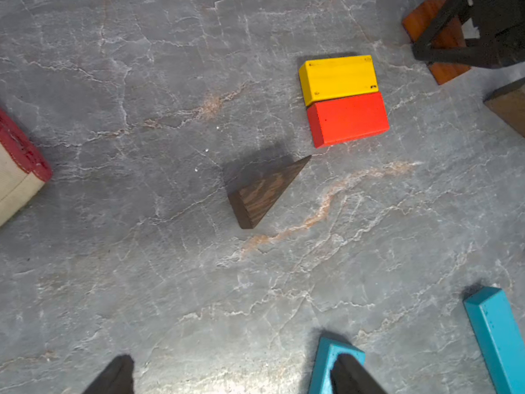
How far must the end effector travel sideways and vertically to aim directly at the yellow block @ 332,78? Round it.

right: 8 centimetres, then up: 6 centimetres

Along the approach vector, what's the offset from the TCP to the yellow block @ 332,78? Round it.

~18 centimetres

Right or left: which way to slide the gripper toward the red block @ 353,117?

right

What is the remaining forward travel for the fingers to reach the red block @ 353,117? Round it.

~17 centimetres

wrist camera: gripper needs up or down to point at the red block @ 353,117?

up

